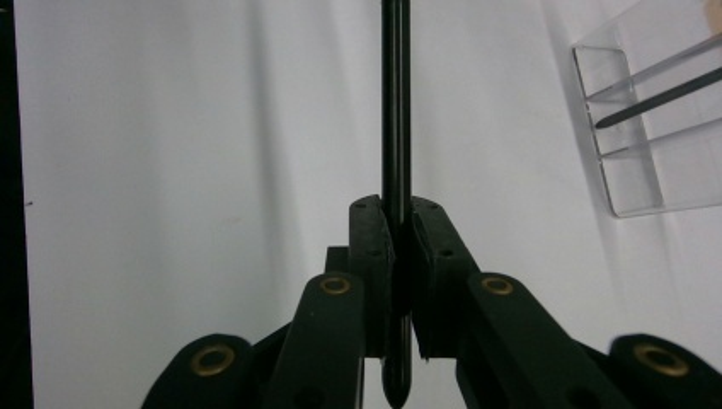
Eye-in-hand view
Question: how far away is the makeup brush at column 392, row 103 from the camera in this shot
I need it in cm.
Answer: 8.2 cm or so.

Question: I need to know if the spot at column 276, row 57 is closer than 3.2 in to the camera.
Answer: no

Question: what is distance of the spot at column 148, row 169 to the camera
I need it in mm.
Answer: About 152 mm from the camera.

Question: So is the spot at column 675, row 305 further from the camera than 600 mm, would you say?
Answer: no

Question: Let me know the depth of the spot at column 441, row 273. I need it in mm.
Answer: Close to 71 mm.

